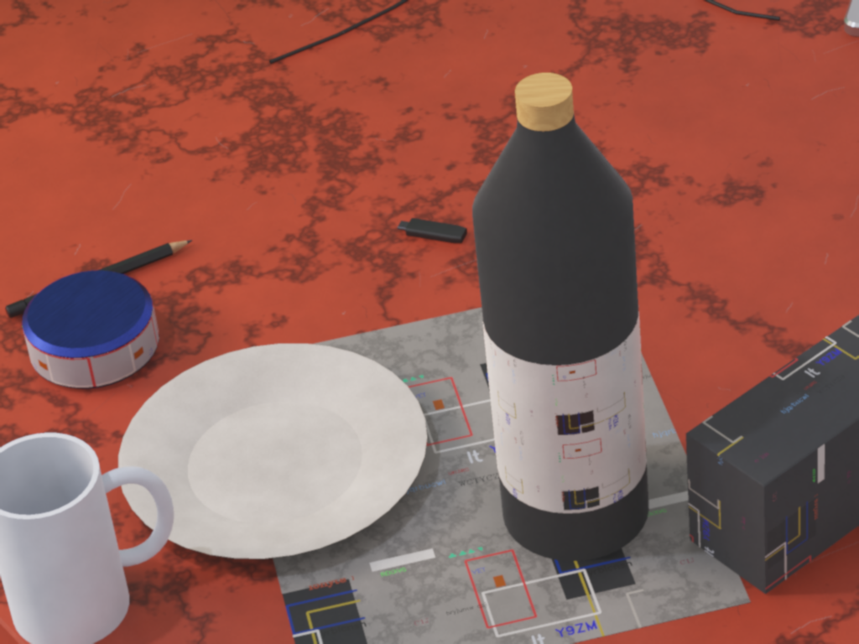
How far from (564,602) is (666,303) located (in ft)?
0.88

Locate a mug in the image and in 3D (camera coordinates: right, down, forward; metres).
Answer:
(69, 542), at (-0.203, 0.124, 1.561)

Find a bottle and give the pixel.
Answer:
(562, 334)

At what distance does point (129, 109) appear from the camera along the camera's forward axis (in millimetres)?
2013

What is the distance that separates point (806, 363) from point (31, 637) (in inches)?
18.83

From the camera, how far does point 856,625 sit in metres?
1.57

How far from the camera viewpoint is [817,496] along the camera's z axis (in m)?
1.58

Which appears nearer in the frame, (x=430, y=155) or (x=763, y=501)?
(x=763, y=501)

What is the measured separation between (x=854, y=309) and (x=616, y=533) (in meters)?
0.26

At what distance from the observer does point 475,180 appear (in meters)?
1.91

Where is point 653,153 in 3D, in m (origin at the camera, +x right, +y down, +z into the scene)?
(0.155, -0.116, 1.918)

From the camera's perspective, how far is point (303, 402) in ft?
5.74

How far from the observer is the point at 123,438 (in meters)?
1.72

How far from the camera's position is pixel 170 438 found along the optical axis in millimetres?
1727

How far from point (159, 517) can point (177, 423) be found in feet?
0.43

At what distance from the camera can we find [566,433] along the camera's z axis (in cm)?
156.3

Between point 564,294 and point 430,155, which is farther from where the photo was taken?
point 430,155

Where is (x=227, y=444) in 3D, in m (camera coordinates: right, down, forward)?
(-0.126, 0.077, 1.727)

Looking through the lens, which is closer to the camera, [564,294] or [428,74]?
[564,294]
